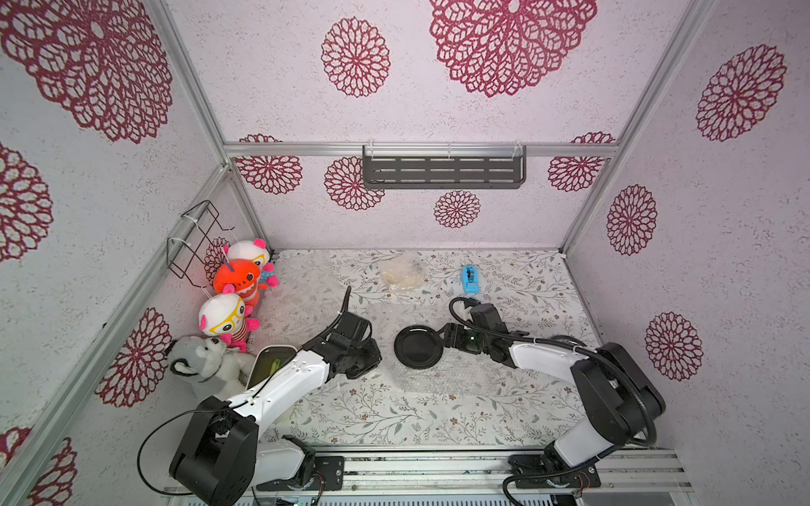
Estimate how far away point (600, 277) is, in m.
1.089
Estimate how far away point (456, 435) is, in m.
0.813
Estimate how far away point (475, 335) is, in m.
0.808
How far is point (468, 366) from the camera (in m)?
0.934
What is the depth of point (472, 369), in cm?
92.8
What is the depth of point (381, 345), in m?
0.978
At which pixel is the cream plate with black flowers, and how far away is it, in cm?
(400, 271), 111.7 cm
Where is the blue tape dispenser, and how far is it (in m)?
(471, 275), 1.106 m
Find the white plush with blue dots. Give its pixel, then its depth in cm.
(255, 251), 95.9 cm
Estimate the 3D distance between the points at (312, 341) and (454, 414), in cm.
45.7
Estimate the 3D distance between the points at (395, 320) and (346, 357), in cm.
40.8
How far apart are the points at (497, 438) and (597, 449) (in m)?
0.293
